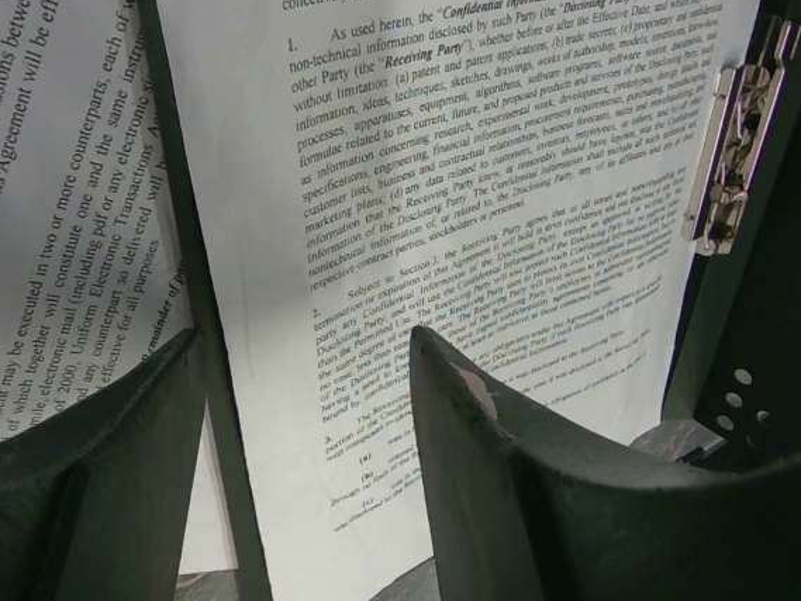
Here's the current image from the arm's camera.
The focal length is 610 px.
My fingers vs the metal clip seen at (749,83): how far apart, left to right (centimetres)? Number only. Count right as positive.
16.3
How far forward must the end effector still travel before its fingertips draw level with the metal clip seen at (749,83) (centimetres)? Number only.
11.1
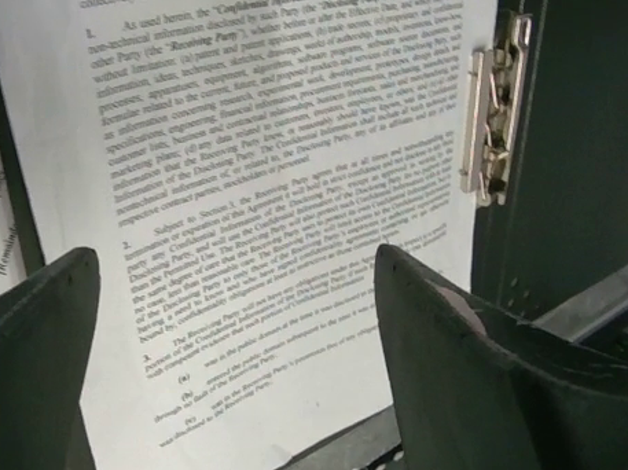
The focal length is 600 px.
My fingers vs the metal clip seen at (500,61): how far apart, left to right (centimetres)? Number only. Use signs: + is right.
12.1
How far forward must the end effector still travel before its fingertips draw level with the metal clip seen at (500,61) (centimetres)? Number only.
13.5
